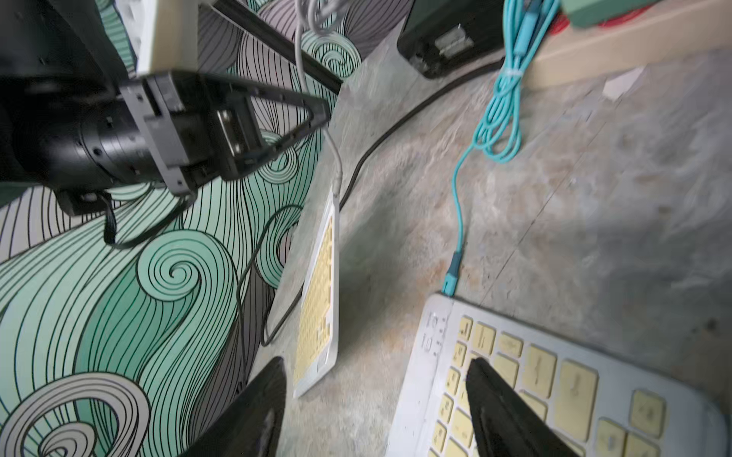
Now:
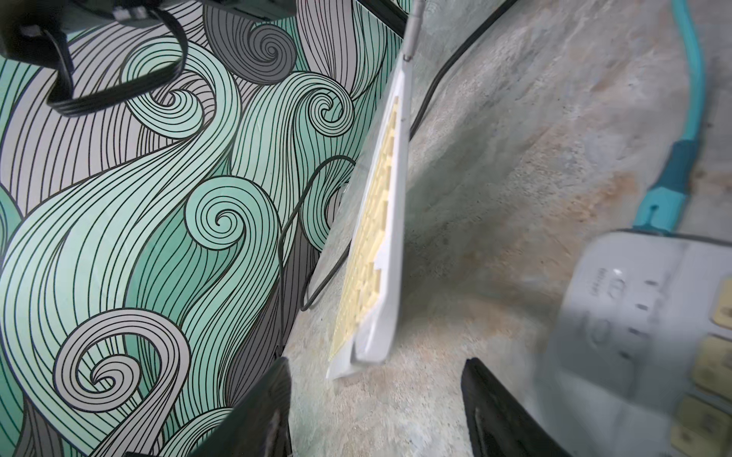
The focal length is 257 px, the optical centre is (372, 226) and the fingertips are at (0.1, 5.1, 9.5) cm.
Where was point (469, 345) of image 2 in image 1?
[382, 357]
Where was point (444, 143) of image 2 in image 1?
[367, 213]
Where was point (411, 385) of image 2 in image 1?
[352, 389]
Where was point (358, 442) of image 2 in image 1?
[320, 438]
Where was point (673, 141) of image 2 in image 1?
[456, 248]
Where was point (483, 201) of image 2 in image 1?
[388, 264]
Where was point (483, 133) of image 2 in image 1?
[388, 214]
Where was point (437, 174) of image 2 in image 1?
[363, 237]
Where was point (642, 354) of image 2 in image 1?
[439, 353]
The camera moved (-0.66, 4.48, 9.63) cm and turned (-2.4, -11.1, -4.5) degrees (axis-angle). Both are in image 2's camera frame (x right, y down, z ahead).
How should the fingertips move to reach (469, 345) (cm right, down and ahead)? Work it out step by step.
Match in image 1: (382, 357)
Lens distortion: small
Without the rotation = (382, 357) rotated by (2.4, 11.1, 4.5) degrees = (422, 349)
Shift in x = 422 − 469 = -47 px
Pixels from centre = 422 − 372 = 50 px
Depth = (focal length × move right − pixels from centre × move ahead) ÷ shift = (257 × (-0.66) − 50 × 9.63) ÷ (-47) = (-169.62 − 481.5) ÷ (-47) = -651.12 ÷ (-47) = 13.9 cm
Right of the camera ≈ 5.2 cm
Down from the camera ≈ 6.0 cm
Offset = (right, down, depth) − fingertips = (5.2, 6.0, 13.9) − (0.1, 5.1, 9.5) = (5.1, 0.9, 4.4) cm
Between the fingers? no
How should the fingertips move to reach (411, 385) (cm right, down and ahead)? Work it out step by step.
Match in image 1: (352, 389)
Lens distortion: small
Without the rotation = (352, 389) rotated by (2.4, 11.1, 4.5) degrees = (390, 374)
Shift in x = 390 − 411 = -21 px
Pixels from centre = 390 − 372 = 18 px
Depth = (focal length × move right − pixels from centre × move ahead) ÷ shift = (257 × (-0.66) − 18 × 9.63) ÷ (-21) = (-169.62 − 173.34) ÷ (-21) = -342.96 ÷ (-21) = 16.3 cm
Right of the camera ≈ 2.5 cm
Down from the camera ≈ 9.4 cm
Offset = (right, down, depth) − fingertips = (2.5, 9.4, 16.3) − (0.1, 5.1, 9.5) = (2.4, 4.3, 6.8) cm
Between the fingers? no
